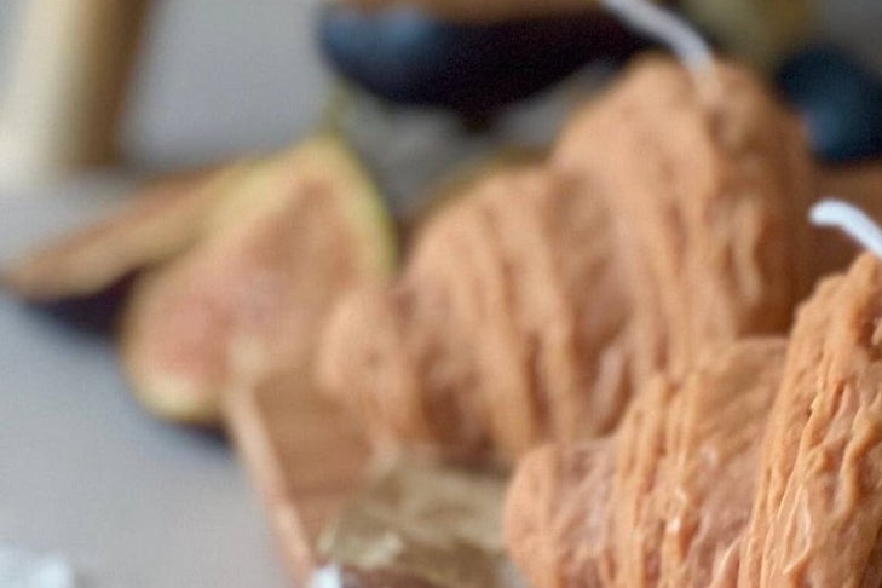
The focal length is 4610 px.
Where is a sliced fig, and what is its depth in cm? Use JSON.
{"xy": [470, 39], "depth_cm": 58.4}
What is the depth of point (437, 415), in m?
0.53
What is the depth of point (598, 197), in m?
0.53
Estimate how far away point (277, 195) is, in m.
0.59
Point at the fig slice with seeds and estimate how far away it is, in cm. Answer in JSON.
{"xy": [257, 282], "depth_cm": 58.5}
